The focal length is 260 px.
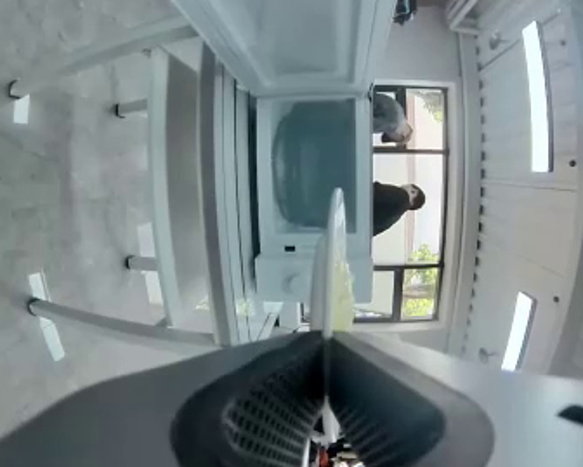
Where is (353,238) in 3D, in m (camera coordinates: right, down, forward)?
(0.111, 0.010, 0.464)

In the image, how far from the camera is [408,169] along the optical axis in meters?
2.857

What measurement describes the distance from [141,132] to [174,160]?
715 mm

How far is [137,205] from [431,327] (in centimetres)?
343.2

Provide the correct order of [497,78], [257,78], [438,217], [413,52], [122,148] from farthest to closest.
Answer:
[438,217] → [413,52] → [497,78] → [122,148] → [257,78]

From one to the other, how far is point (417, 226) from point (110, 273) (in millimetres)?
3006

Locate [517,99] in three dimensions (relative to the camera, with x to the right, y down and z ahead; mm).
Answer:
(2005, -1167, 1634)

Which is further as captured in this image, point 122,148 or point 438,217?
point 438,217

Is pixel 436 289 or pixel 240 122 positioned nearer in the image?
pixel 240 122

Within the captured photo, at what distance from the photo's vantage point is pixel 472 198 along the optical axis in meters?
2.512

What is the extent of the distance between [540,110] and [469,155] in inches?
53.76

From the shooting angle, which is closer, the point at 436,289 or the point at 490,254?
the point at 490,254

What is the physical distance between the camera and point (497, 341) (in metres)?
2.194

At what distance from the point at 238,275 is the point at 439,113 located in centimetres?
319.7

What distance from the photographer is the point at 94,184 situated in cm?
84.4

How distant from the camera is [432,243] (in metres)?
2.943

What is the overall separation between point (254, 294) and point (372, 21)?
490 mm

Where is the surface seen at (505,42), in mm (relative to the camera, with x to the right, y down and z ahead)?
(1980, -1774, 1574)

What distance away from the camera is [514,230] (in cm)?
194.1

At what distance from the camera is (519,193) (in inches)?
71.65

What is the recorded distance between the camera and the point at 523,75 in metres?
1.487

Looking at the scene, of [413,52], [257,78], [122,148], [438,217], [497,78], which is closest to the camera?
[257,78]

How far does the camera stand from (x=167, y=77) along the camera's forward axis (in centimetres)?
45.1
